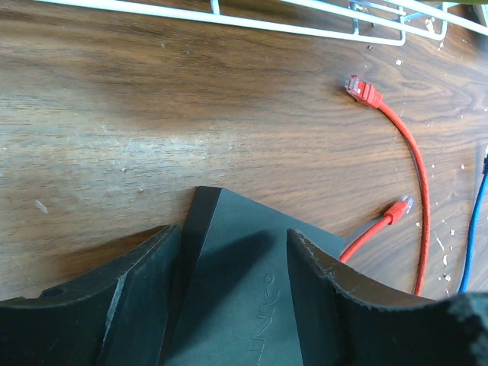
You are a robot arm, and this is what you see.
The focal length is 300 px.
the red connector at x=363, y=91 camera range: 22 centimeters
